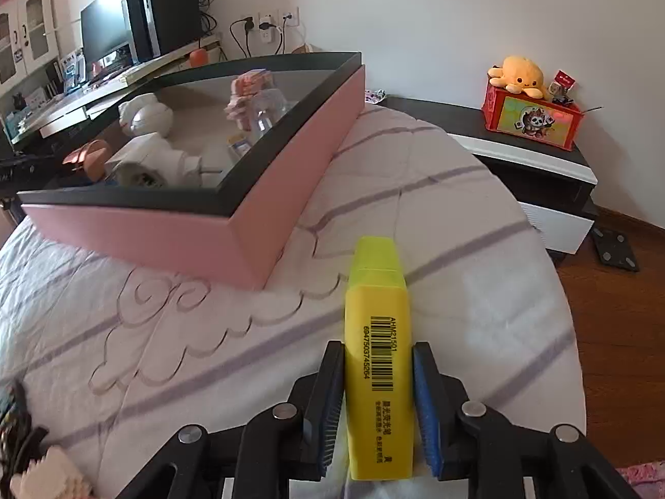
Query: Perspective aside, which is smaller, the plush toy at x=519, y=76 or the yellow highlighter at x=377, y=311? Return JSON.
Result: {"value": "yellow highlighter"}
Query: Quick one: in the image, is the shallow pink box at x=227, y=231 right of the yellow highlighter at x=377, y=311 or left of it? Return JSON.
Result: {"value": "left"}
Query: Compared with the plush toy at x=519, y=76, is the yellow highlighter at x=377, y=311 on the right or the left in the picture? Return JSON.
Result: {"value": "left"}
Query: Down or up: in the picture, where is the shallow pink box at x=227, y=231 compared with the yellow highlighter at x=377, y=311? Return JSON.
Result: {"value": "up"}
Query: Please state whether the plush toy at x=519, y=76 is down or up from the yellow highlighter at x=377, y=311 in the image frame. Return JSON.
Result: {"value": "up"}
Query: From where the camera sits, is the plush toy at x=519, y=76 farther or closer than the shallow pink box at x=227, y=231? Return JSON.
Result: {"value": "farther"}
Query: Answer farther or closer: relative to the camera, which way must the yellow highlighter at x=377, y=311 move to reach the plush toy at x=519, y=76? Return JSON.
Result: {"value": "farther"}
